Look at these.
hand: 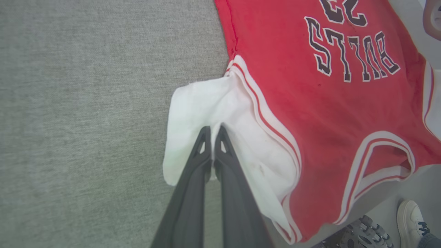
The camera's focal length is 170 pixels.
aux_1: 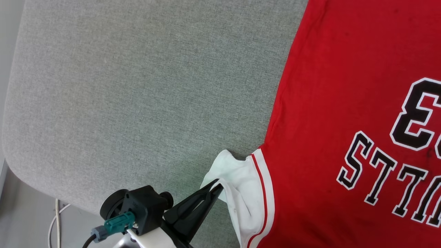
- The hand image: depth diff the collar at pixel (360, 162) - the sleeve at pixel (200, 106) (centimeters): 4.5
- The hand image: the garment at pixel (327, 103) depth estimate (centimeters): 17.2
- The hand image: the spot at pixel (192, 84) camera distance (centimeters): 13.0
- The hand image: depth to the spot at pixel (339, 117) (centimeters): 17.5
